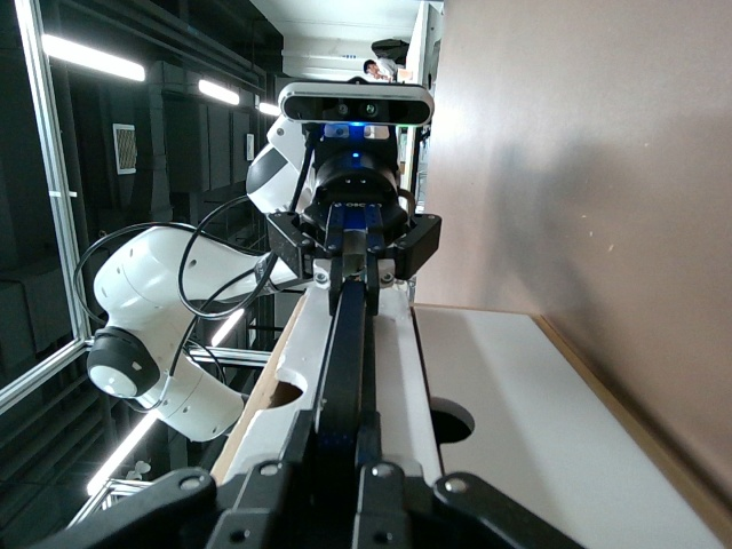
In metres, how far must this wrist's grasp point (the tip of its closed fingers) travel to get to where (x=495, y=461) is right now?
0.083

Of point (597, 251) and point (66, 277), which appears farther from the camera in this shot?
point (66, 277)

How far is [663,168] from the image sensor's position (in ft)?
0.775

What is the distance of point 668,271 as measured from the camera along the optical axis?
0.227 metres

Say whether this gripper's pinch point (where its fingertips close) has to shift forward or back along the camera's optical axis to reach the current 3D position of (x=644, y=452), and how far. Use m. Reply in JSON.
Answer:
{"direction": "forward", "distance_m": 0.053}

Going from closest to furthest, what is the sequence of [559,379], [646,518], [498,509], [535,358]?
[498,509], [646,518], [559,379], [535,358]

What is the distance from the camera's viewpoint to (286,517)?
106 mm

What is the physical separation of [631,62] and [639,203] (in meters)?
0.094

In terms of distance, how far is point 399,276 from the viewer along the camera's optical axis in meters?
0.295

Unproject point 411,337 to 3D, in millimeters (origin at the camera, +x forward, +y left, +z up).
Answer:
(248, -24, -34)

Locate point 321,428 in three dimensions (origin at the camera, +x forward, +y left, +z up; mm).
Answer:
(143, 15, -49)

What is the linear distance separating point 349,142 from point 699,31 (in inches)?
8.54

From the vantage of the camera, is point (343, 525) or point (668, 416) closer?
point (343, 525)

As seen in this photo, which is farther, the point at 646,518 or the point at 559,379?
the point at 559,379

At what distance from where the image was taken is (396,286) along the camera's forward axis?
1.027 ft

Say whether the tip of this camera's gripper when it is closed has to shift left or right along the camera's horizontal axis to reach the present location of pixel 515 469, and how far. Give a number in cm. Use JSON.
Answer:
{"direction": "right", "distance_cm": 7.7}

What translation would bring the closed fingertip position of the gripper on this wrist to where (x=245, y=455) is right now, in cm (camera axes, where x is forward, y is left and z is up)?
(0.2, 3.6, -0.8)

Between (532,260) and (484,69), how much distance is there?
1.351ft

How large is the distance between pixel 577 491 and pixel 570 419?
2.21 inches

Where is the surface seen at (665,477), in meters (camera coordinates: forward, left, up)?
(0.199, -0.135, -0.092)

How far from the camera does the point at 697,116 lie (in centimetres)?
21.4

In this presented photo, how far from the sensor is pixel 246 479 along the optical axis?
0.115 metres

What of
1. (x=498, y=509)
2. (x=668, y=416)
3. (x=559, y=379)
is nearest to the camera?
(x=498, y=509)

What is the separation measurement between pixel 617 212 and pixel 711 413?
134 mm

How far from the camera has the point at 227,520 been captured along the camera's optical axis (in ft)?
0.302

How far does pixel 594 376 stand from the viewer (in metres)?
0.287

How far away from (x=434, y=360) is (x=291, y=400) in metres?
0.102
